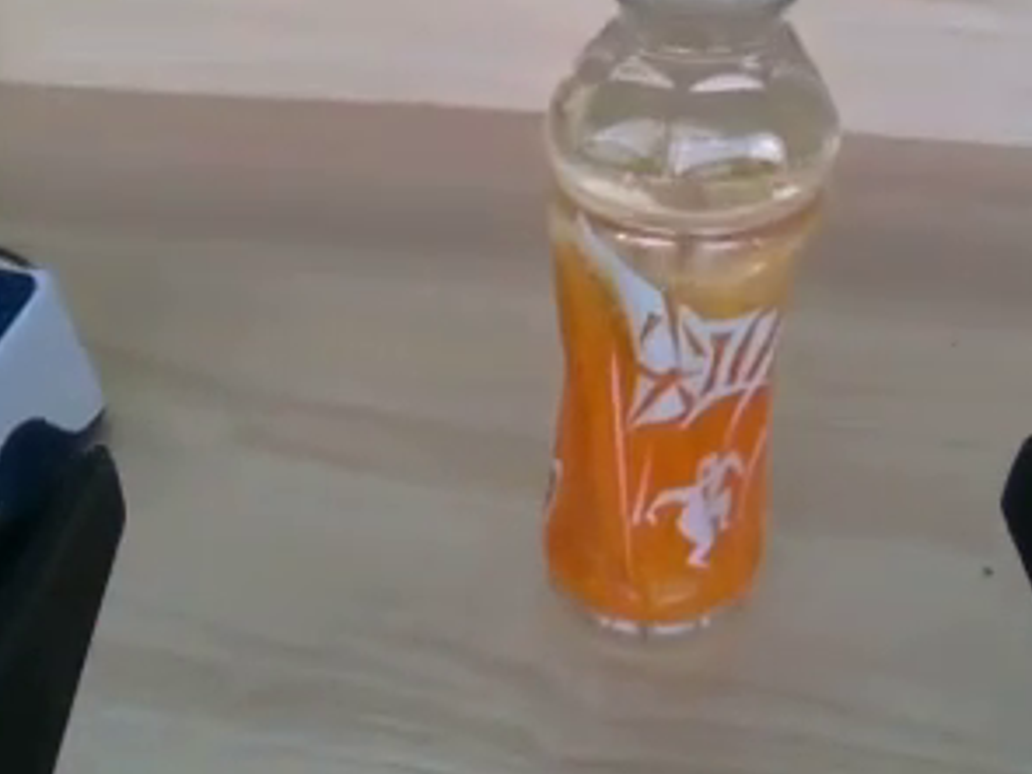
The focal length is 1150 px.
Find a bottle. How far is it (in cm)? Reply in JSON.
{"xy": [690, 113], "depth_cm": 23.6}
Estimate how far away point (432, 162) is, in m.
0.575
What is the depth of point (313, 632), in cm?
37.8
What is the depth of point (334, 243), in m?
0.532
